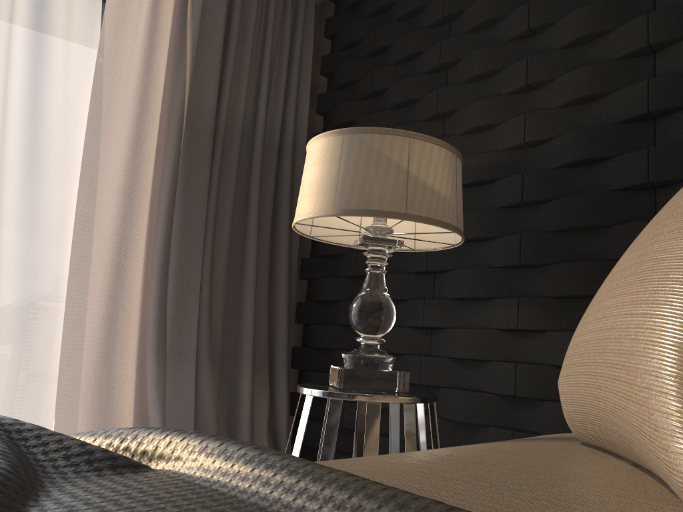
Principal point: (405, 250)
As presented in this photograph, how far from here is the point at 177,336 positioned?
2.22m

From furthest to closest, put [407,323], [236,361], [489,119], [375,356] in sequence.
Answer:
[236,361] > [407,323] > [489,119] > [375,356]

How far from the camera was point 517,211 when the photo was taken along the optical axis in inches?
74.9

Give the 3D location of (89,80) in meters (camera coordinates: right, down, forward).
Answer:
(-1.14, -0.61, 2.11)

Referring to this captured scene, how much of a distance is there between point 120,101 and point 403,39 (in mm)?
1117

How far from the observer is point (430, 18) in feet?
7.68

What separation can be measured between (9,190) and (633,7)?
6.69 ft

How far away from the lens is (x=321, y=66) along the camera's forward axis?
9.30 ft

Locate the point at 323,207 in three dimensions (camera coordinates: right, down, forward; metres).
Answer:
(-0.20, -0.10, 1.41)

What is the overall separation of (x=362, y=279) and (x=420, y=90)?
79cm

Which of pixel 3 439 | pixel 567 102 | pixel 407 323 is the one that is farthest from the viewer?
pixel 407 323

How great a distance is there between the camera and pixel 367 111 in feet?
8.43

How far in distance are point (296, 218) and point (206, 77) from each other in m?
1.26

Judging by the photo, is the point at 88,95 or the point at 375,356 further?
the point at 88,95

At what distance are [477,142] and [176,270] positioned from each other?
4.08 ft

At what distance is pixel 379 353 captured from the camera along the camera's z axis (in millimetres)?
1503

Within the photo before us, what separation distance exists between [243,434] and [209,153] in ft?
3.70

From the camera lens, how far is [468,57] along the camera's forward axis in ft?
7.02

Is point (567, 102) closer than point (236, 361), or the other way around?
point (567, 102)

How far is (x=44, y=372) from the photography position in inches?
76.5

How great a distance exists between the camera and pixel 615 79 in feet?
5.61

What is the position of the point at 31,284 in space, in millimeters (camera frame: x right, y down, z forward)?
(-1234, 112, 1930)

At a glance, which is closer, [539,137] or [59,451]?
[59,451]
